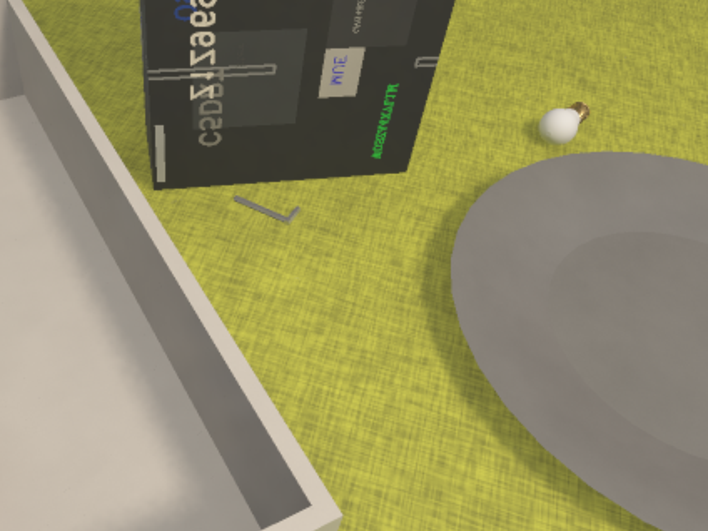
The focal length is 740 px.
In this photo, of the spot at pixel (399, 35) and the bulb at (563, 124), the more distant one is the bulb at (563, 124).
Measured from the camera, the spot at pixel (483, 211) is 0.449 metres away.
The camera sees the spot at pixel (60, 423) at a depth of 0.325 metres.
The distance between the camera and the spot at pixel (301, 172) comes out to 0.465 metres.
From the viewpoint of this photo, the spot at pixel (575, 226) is 0.469 metres away.
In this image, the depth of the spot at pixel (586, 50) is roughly 0.629 metres.
